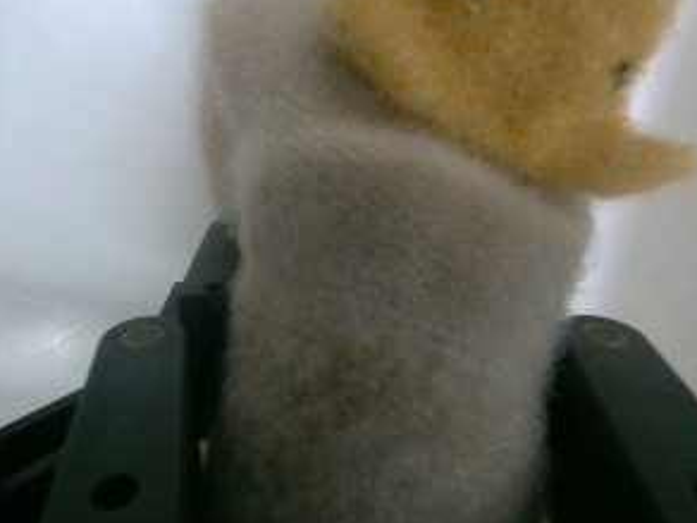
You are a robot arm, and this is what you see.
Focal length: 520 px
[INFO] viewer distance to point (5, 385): 12.2 cm
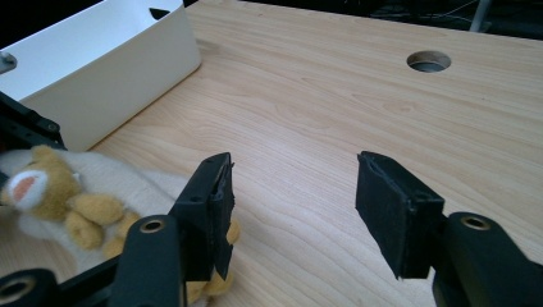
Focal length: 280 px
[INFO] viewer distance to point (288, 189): 26.1 cm
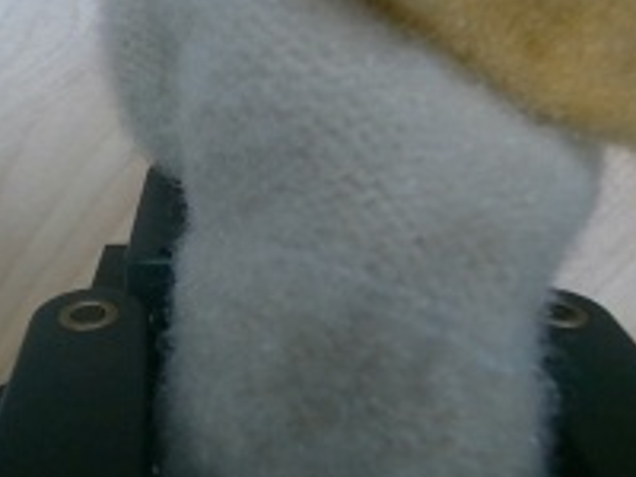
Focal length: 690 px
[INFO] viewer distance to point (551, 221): 6.7 cm
